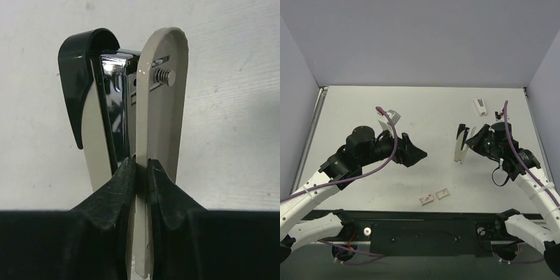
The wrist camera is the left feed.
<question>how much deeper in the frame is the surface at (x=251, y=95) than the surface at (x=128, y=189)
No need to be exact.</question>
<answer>Approx. 206 mm</answer>
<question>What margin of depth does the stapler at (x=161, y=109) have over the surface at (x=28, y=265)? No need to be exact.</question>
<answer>Approx. 115 mm</answer>
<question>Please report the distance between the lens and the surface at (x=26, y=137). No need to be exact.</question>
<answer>Approx. 563 mm</answer>
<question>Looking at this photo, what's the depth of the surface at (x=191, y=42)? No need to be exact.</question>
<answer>Approx. 342 mm</answer>
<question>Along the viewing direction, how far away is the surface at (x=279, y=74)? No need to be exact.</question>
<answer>Approx. 286 mm</answer>
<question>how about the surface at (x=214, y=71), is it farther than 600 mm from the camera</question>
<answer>No</answer>
